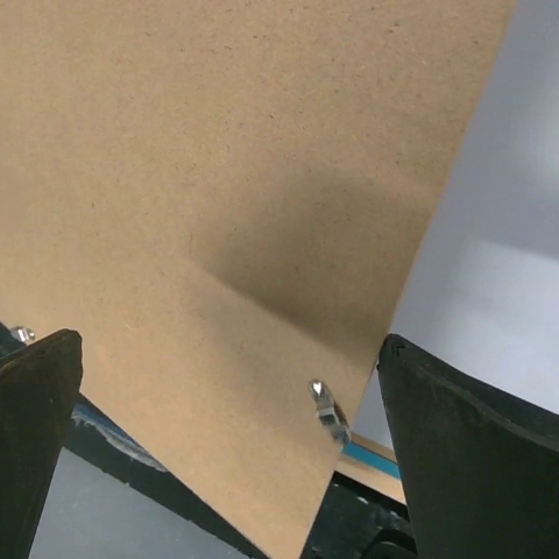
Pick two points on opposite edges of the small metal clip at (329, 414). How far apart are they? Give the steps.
Real size: about 2.6 cm
Opposite edges: (313, 381), (345, 445)
Apparent size = sqrt((345 - 313)^2 + (445 - 381)^2) = 72 px
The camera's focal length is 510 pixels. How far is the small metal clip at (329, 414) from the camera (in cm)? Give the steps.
Distance from the camera = focal length * real size / apparent size = 510 * 2.6 / 72 = 18.4 cm
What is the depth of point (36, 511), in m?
0.119
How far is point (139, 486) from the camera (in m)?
0.374
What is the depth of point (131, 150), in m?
0.189
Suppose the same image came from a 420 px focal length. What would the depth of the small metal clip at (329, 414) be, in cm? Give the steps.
Distance from the camera = focal length * real size / apparent size = 420 * 2.6 / 72 = 15.2 cm
